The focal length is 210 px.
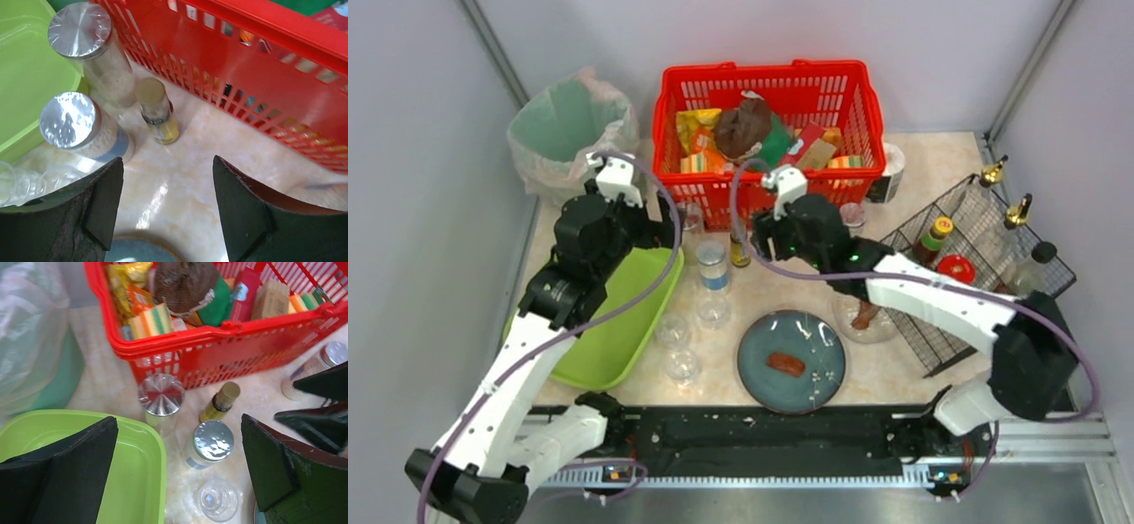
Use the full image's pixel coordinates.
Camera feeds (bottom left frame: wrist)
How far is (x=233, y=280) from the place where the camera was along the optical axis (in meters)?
0.507

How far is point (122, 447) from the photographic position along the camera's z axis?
1.360 ft

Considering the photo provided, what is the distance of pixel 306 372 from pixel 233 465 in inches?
9.40

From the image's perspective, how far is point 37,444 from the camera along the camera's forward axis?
1.300 feet

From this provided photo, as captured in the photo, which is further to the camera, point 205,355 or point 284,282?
point 284,282

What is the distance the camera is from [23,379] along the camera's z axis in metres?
0.250

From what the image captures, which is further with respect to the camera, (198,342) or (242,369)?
(242,369)

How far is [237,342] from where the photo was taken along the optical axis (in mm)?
320

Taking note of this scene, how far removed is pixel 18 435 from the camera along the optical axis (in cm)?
35.9

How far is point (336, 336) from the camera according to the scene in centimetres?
60.5

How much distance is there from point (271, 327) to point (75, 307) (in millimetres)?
502

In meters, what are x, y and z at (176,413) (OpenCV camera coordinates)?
(0.000, 0.029, 0.309)

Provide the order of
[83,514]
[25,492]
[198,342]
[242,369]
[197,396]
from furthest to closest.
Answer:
[197,396] > [242,369] > [198,342] > [83,514] > [25,492]

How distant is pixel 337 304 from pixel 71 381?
466 mm

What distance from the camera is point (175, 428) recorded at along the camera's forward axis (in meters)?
0.448

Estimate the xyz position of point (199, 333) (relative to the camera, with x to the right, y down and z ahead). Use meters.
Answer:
(0.026, -0.070, 0.248)

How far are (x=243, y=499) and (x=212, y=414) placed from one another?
0.577 feet

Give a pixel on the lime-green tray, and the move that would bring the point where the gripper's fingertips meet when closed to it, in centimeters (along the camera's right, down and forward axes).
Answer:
(129,469), offset (-9.0, 12.5, 25.1)
